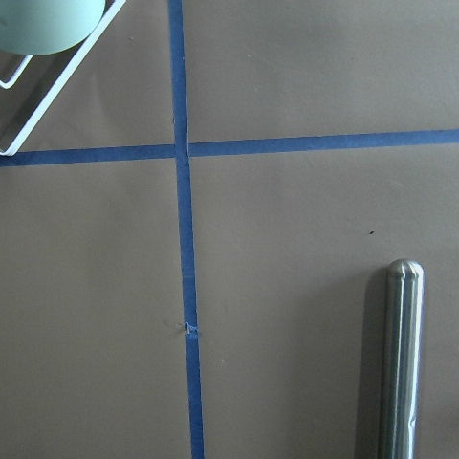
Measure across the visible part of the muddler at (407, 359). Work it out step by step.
True span ≈ 2.6 cm
Edges: (384, 358), (421, 360)
Span in the image = √((421 - 384)² + (360 - 358)²) = 37 px
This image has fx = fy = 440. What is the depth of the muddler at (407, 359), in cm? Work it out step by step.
Distance from the camera = focal length · true span / span in the image = 440 · 2.6 / 37 = 30.9 cm
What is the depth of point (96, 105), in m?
0.315
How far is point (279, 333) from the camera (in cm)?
33.5
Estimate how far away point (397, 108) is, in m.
0.316
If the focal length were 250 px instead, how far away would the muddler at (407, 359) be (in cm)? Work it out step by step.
Distance from the camera = focal length · true span / span in the image = 250 · 2.6 / 37 = 17.6 cm
